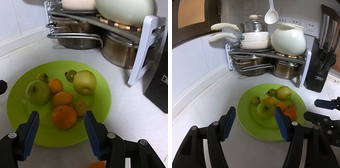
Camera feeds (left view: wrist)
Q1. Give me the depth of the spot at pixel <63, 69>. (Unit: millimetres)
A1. I'd estimate 293 millimetres.

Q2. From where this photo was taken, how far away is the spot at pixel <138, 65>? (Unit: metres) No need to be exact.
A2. It's about 0.21 metres away.

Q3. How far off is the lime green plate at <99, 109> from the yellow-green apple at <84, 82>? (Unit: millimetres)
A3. ~58 millimetres

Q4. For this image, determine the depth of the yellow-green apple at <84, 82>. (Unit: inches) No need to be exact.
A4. About 9 inches.

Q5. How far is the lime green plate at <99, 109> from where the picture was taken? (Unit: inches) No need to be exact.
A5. Its depth is about 8 inches.

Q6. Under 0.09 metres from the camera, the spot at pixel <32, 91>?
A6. nope

